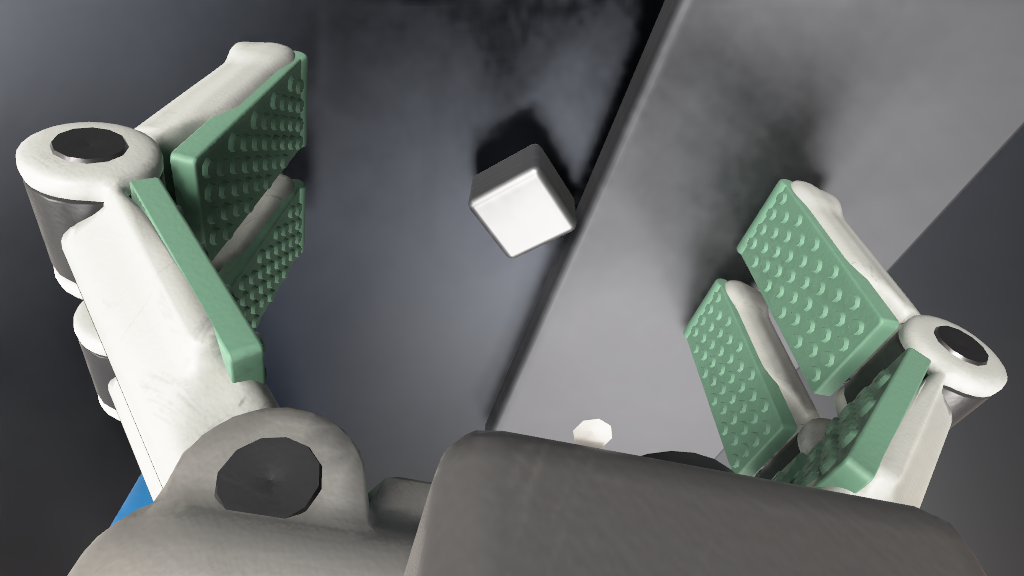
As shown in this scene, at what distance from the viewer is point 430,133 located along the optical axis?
0.452ft

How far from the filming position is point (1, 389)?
0.209 m

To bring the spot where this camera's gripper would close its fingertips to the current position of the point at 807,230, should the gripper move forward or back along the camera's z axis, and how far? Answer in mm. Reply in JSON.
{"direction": "back", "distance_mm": 19}

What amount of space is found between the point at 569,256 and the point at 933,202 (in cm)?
8.4

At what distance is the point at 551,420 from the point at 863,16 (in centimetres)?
13.6

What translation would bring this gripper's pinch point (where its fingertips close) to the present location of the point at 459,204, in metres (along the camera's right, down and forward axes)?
(-0.017, -0.006, 0.015)

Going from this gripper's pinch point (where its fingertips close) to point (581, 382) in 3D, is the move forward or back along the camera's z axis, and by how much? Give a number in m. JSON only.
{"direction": "forward", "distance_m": 0.042}

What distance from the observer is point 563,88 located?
130 millimetres

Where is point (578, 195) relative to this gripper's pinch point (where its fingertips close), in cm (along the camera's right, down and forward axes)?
(1.3, -0.8, 1.2)

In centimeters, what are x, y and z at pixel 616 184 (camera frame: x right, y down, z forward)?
(2.4, -2.4, 13.2)

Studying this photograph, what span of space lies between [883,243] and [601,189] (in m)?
0.071

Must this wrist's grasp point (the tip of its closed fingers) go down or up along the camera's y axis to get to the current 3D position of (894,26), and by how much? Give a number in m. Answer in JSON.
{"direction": "up", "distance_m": 0.034}

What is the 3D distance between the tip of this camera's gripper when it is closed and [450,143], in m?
0.027

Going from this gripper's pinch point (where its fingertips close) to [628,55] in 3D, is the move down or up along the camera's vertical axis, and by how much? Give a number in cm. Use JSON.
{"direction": "up", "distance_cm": 3.5}

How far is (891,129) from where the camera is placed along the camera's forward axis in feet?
0.396

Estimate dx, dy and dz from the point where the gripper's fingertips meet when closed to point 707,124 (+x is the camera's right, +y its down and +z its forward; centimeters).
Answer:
(3.8, -1.9, -1.4)

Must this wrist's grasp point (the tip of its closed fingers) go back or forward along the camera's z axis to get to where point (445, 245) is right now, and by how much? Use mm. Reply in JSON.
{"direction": "forward", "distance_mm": 24}

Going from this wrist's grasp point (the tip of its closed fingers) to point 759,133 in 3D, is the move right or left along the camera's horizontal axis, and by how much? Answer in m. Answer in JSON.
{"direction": "right", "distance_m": 0.049}

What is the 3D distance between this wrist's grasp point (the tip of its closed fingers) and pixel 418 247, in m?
0.039

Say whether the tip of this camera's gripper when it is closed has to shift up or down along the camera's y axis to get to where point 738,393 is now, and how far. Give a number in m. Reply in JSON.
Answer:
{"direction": "down", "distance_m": 0.039}
